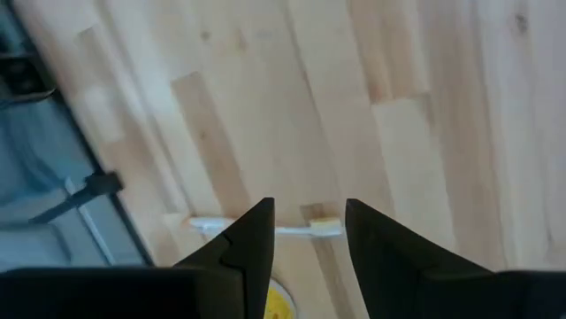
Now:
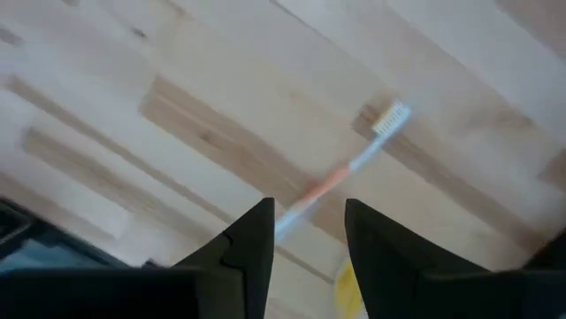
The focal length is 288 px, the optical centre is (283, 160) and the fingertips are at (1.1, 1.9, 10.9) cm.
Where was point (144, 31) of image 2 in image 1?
[210, 33]
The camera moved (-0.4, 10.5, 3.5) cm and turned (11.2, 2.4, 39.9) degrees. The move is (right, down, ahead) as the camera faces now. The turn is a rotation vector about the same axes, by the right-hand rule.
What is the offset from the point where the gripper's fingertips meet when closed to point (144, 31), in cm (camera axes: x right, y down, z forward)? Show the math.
In image 1: (210, 33)
Lens distortion: small
Without the rotation = (210, 33) rotated by (-11.2, -2.4, -39.9) degrees = (157, 166)
Parallax in y = 166 - 31 = 135 px
Pixels from centre = 166 - 160 = 6 px
Depth = (focal length × move down - pixels from centre × move ahead) / parallax = (288 × 10.5 - 6 × 3.5) / 135 = (3024 - 21) / 135 = 3003 / 135 = 22.2 cm
Right of the camera = (x - centre x) × depth / focal length = (144 - 283) × 22.2 / 288 = -10.7 cm
Down from the camera = (y - centre y) × depth / focal length = (31 - 160) × 22.2 / 288 = -9.9 cm
Offset = (right, down, depth) - fingertips = (-10.7, -9.9, 22.2) - (1.1, 1.9, 10.9) = (-11.8, -11.8, 11.3) cm
Between the fingers? no
